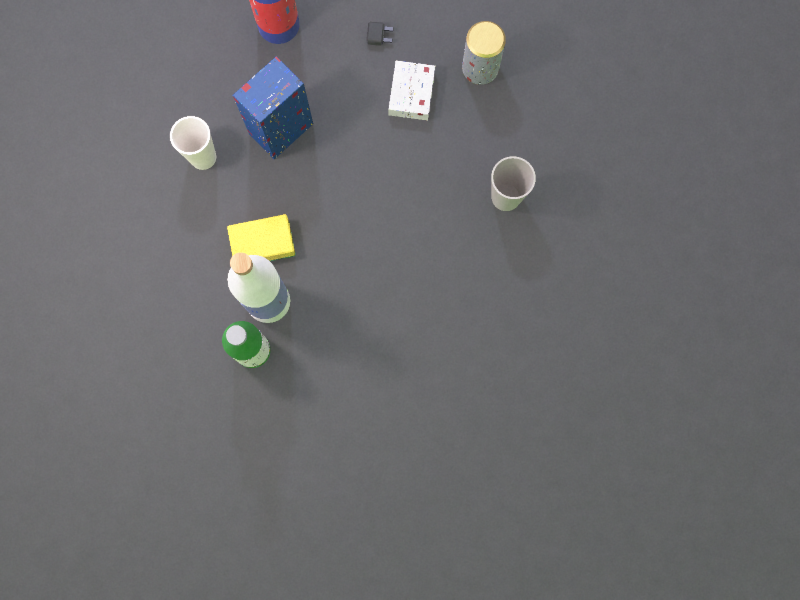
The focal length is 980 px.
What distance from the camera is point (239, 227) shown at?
65.81 inches

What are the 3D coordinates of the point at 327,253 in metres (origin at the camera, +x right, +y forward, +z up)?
(-0.126, 1.703, 0.081)

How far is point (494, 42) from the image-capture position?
164.4 cm

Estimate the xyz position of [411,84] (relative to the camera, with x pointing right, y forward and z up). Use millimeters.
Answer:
(20, 1729, 380)

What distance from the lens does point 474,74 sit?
171.9 centimetres

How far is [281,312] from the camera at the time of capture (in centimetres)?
164.7

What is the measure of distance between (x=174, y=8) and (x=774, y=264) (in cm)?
116.1

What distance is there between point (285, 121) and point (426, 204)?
0.283m

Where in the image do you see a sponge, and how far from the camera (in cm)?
[263, 238], 166.8 cm

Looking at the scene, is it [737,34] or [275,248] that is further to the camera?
[737,34]

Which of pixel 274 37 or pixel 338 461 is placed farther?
pixel 274 37

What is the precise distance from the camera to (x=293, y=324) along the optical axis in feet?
5.512

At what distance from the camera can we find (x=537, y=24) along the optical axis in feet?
5.845

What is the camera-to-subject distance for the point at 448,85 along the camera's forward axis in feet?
5.773

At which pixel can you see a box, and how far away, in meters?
(274,107), 1.559 meters

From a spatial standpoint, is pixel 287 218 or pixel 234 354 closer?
pixel 234 354

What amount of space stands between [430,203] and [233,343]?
44.7 cm

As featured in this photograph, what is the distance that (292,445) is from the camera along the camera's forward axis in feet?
5.390

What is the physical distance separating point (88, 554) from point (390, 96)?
936 millimetres
